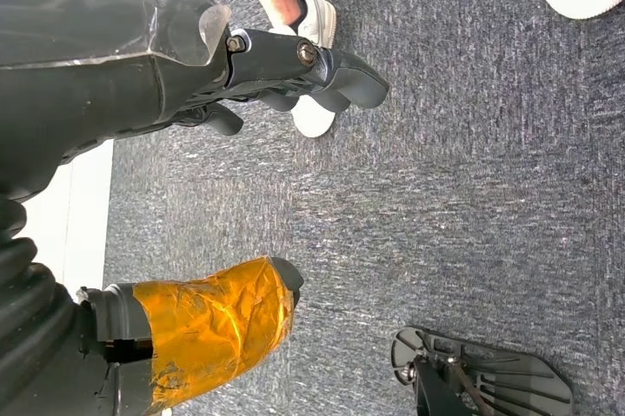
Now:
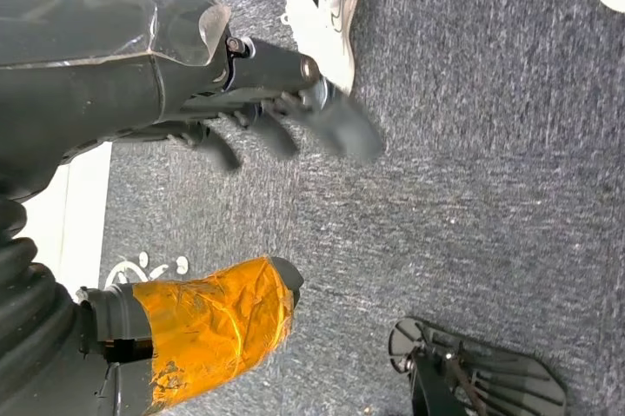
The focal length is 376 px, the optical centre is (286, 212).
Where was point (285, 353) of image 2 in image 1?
[289, 377]
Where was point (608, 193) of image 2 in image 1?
[586, 185]
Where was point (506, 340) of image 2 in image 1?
[507, 340]
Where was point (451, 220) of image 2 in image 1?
[441, 225]
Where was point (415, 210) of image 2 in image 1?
[405, 219]
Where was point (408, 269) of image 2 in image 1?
[405, 278]
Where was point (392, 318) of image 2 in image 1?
[393, 329]
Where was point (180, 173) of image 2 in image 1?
[177, 204]
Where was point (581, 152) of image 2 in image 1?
[557, 149]
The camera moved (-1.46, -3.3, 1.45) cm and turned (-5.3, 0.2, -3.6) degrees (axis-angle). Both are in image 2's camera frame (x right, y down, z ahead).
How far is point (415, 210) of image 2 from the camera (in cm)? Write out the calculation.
Match in image 1: (405, 219)
Lens distortion: small
Without the rotation = (405, 219) rotated by (5.3, -0.2, 3.6) degrees = (404, 192)
Parallax in y = 192 - 210 = -18 px
Pixels from centre = 192 - 212 = -20 px
Depth = (focal length · move down - pixels from centre · move ahead) / parallax = (376 · (-3.3) - (-20) · 1.45) / (-18) = (-1240.8 - (-29)) / (-18) = -1211.8 / (-18) = 67.3 cm
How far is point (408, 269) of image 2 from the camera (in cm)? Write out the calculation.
Match in image 1: (405, 278)
Lens distortion: small
Without the rotation = (405, 278) rotated by (5.3, -0.2, 3.6) degrees = (399, 250)
Parallax in y = 250 - 269 = -19 px
Pixels from centre = 250 - 212 = 38 px
Depth = (focal length · move down - pixels from centre · move ahead) / parallax = (376 · (-3.3) - 38 · 1.45) / (-19) = (-1240.8 - 55.1) / (-19) = -1295.9 / (-19) = 68.2 cm
